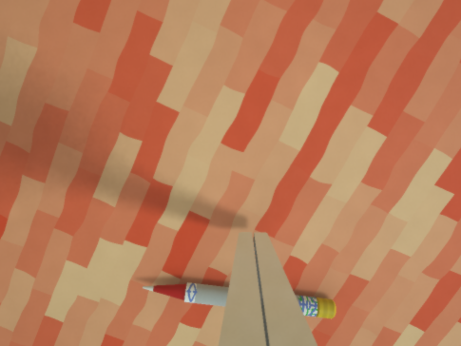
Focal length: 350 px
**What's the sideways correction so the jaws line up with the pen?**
Just about 15 mm left.

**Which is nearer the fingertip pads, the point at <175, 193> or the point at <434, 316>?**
The point at <175, 193> is closer.

